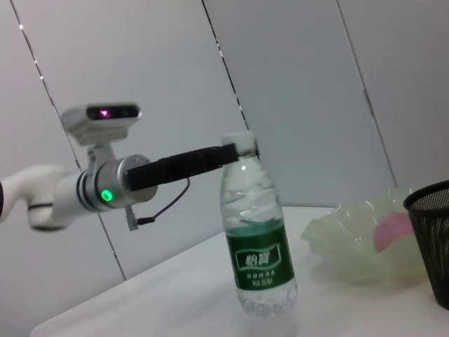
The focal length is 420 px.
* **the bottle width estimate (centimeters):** 6
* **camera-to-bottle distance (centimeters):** 42
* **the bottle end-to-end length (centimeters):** 19
